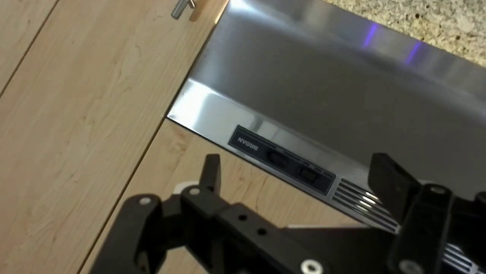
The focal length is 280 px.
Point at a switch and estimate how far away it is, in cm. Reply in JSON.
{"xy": [277, 158], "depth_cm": 36.4}
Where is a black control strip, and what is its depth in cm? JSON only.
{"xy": [247, 142], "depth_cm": 37.3}
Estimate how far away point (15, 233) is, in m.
0.399
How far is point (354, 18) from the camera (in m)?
0.234
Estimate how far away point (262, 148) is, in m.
0.370
